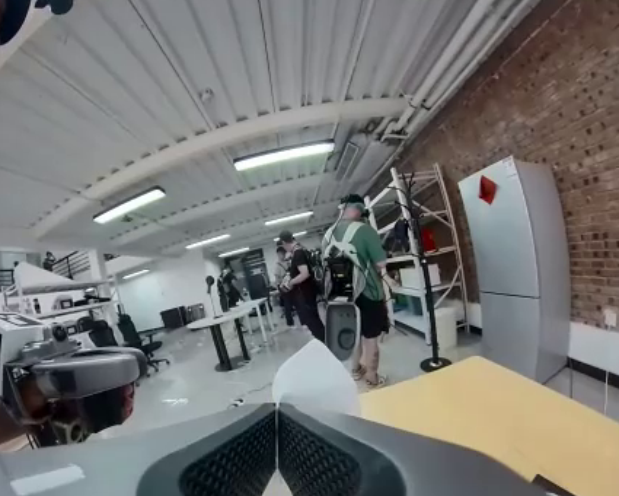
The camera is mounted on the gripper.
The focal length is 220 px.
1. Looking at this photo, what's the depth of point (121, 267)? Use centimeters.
About 426.9 cm from the camera.
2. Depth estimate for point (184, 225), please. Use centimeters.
About 452.5 cm from the camera.
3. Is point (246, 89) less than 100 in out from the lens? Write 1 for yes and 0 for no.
1
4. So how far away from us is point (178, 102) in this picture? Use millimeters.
The camera is 1705 mm from point (178, 102).
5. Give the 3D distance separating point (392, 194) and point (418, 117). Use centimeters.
95.3 cm
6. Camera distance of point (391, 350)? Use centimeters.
The camera is 232.6 cm from point (391, 350).
